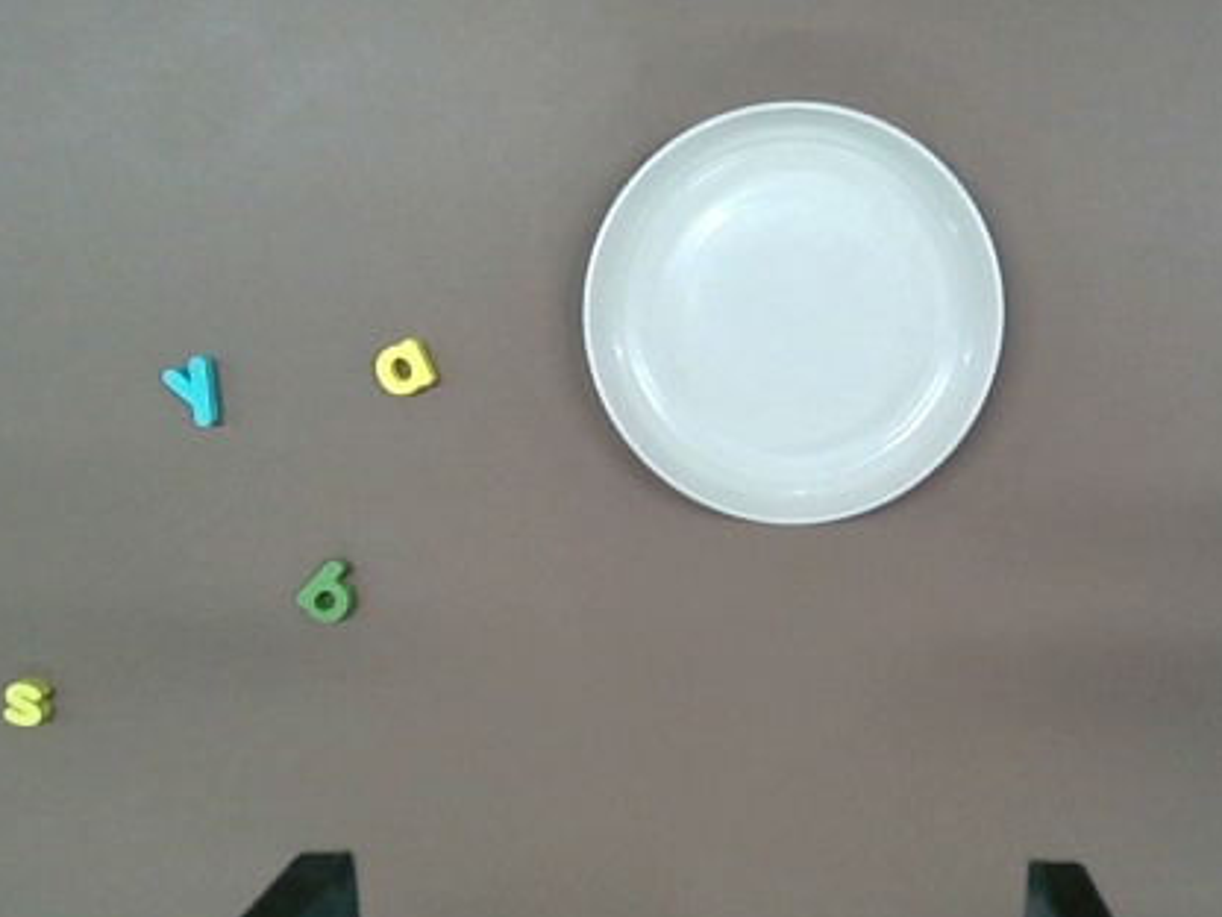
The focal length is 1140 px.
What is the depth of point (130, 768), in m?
0.618
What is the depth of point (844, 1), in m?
0.532
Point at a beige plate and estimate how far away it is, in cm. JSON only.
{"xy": [797, 310], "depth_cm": 55.7}
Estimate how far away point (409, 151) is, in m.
0.549
